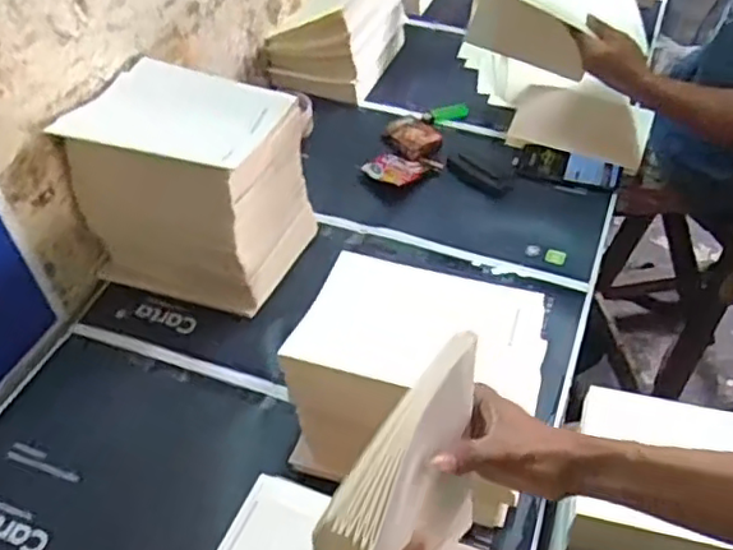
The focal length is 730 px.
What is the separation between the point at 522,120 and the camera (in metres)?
1.356

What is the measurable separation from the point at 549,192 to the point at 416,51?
1.694ft

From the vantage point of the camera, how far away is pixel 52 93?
873 mm

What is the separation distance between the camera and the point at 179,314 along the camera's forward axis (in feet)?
3.218

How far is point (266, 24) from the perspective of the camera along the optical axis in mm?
1267

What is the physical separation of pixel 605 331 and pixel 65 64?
4.706 ft

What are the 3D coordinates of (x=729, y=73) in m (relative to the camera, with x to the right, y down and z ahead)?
(0.632, -0.352, 1.193)

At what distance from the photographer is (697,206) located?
128.4cm

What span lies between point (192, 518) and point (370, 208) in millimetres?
502

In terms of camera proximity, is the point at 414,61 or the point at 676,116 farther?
the point at 414,61

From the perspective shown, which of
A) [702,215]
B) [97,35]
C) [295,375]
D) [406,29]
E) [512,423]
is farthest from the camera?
[406,29]

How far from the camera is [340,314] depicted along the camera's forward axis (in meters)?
0.789

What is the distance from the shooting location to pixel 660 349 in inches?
76.27

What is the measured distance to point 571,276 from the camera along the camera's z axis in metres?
1.009

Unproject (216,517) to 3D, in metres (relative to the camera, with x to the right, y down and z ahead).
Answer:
(-0.157, 0.259, 0.810)

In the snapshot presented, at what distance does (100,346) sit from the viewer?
958 mm

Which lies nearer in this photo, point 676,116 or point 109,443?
point 109,443

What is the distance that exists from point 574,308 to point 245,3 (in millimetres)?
713

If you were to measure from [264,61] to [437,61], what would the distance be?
378mm

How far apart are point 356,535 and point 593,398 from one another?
548 millimetres

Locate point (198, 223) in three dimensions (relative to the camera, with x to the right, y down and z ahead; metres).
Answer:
(-0.197, -0.062, 0.897)

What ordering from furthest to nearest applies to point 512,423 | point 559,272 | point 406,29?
point 406,29, point 559,272, point 512,423

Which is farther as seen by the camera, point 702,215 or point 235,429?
point 702,215
